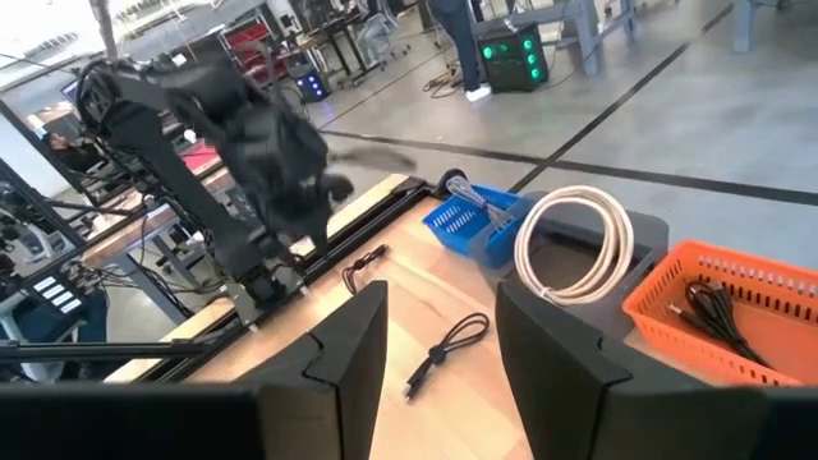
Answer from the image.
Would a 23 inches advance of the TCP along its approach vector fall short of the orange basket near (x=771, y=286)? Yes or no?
No.

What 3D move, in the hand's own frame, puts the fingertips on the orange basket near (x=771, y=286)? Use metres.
Right: 0.320 metres; down: 0.126 metres; forward: 0.236 metres.

